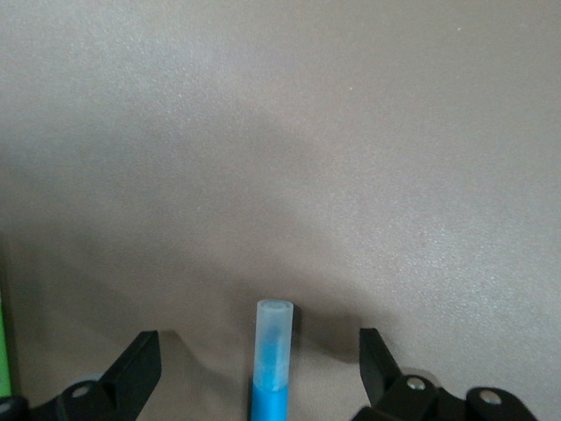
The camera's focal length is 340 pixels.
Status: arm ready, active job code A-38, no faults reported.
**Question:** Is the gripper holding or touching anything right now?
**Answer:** Nothing, as far as I can see

**Question:** what depth is the blue marker at (270, 373) at
I need it in m. A rough figure will do.
**Answer:** 0.14 m

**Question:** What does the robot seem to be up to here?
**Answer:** It seems to be lining up its open gripper with an object on a plain surface, perhaps to pick it up.

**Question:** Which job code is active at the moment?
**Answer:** A-38

**Question:** The blue marker at (270, 373) is how far from point (119, 404) in m? A rough figure will do.
**Answer:** 0.06 m

**Question:** Work out how far point (403, 142) is from the camera's viewpoint. I need it in m. A rough figure will do.
**Answer:** 0.14 m

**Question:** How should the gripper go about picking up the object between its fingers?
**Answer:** Center the fingers on either side of it and close them gently so it doesn't roll or slip.

